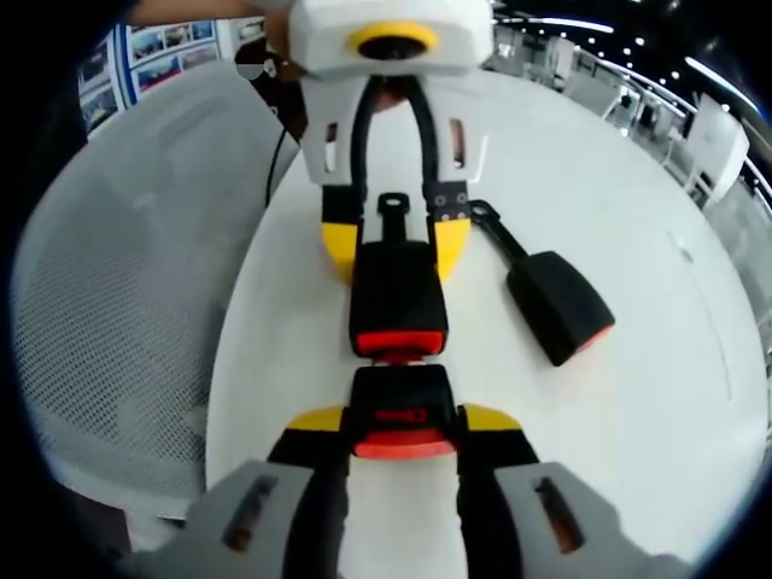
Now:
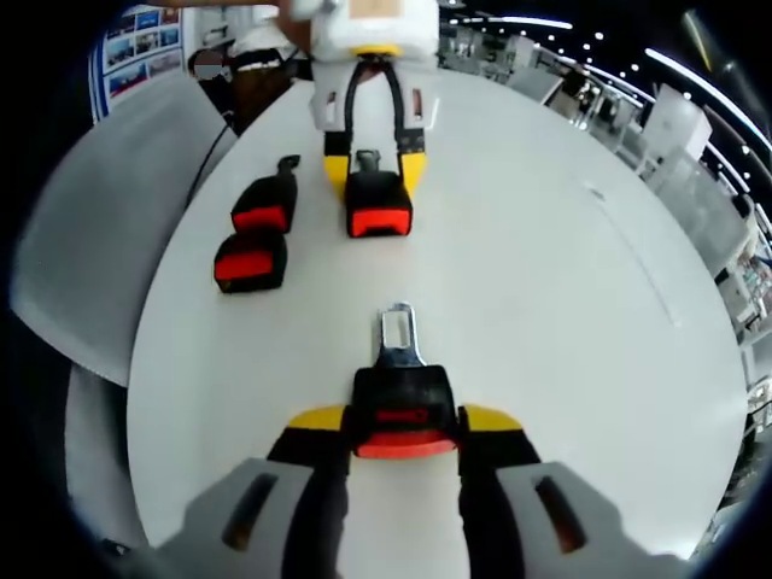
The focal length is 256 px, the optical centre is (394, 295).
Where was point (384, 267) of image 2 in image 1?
[558, 408]
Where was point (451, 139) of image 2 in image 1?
[568, 183]
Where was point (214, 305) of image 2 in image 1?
hidden
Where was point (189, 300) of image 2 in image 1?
hidden
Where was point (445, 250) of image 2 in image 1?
[606, 374]
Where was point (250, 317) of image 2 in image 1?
[399, 488]
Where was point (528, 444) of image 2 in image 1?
on the gripper
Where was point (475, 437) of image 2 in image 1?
on the gripper
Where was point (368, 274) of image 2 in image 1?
[543, 421]
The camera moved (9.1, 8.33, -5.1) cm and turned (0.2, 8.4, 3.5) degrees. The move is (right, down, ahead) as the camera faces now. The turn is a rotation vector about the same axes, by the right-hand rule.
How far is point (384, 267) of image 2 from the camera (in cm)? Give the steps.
Same point in image 1: (558, 408)
Lens distortion: too large to triangulate
Estimated depth ≈ 18.3 cm
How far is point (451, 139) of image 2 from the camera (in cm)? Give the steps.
Same point in image 1: (568, 183)
Lens distortion: too large to triangulate
Estimated depth ≈ 33.6 cm
